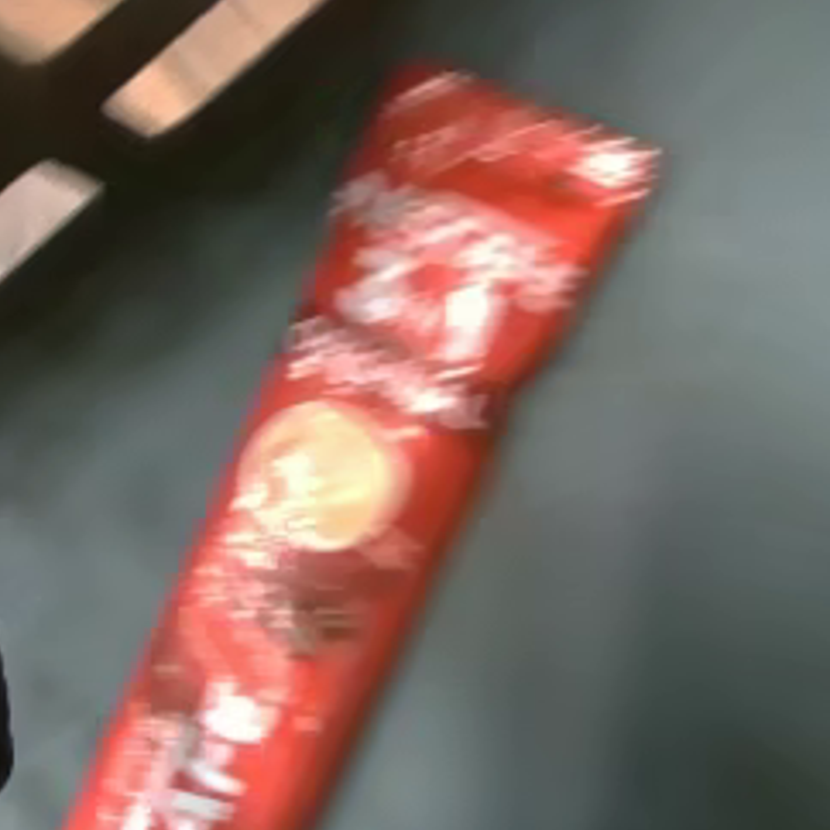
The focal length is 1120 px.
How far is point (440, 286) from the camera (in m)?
0.135
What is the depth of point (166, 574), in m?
0.142
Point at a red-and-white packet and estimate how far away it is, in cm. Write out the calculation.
Position in the image: (492, 190)
Opposite edges: (237, 454), (441, 552)
Size in the image = sqrt((441 - 237)^2 + (552 - 454)^2) = 226 px
Physical size: about 2.7 cm
Depth = focal length * physical size / size in the image = 1120 * 2.7 / 226 = 13.4 cm
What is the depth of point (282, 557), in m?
0.132
